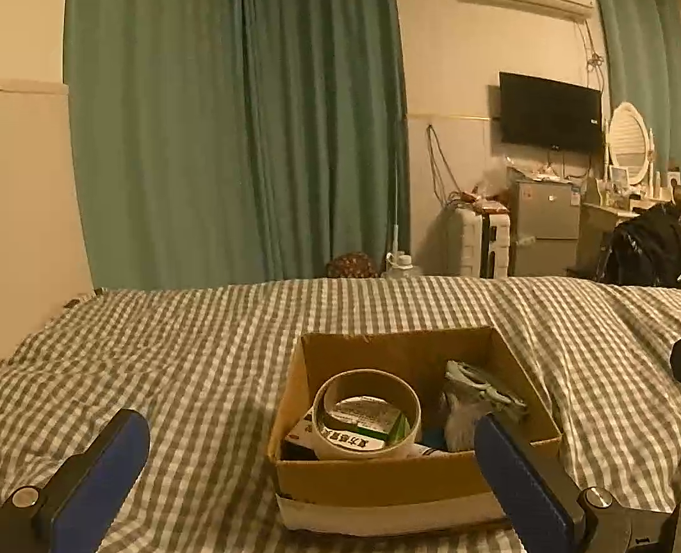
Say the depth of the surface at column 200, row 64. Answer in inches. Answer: Looks like 58.6 inches.
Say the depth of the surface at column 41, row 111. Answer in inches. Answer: Looks like 22.6 inches.
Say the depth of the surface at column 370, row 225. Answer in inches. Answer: Looks like 97.1 inches.
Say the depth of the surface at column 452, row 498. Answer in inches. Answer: Looks like 9.8 inches.
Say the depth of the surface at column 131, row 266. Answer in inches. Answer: Looks like 40.6 inches.
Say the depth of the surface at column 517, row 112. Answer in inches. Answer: Looks like 81.0 inches.
